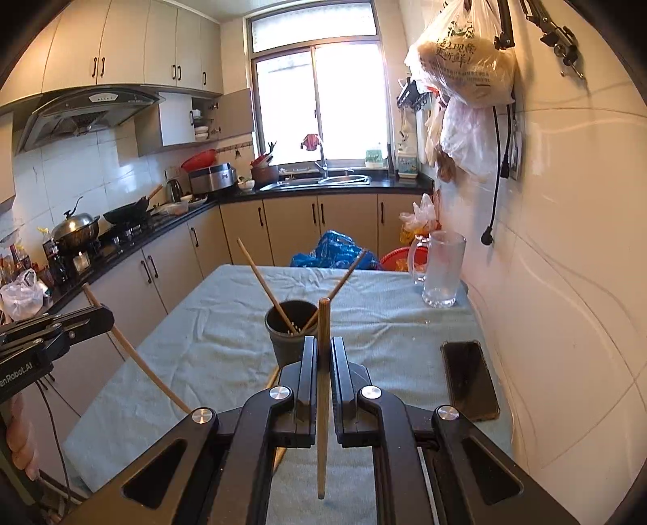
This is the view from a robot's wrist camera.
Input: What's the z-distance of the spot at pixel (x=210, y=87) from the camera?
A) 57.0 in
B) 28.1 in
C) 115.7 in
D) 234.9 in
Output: A) 57.0 in
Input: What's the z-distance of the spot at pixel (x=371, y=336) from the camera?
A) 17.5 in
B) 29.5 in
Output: A) 17.5 in
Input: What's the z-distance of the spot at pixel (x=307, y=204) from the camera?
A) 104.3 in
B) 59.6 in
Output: B) 59.6 in
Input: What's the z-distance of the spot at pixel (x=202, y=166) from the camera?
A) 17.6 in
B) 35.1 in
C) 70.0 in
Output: C) 70.0 in
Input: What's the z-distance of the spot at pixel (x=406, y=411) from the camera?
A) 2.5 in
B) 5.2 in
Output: A) 2.5 in
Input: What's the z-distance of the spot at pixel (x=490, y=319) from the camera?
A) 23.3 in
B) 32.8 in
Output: A) 23.3 in
